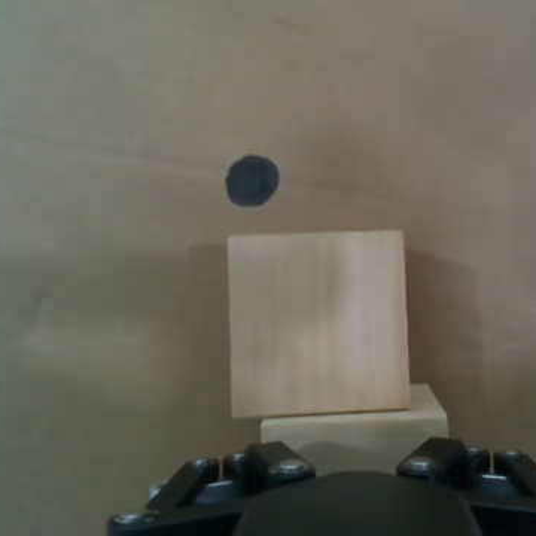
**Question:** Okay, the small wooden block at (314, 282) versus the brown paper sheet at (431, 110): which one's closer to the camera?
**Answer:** The small wooden block.

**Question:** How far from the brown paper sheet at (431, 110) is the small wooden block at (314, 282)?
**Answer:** Approximately 128 millimetres.

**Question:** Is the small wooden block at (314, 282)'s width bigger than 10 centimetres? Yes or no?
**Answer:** No.

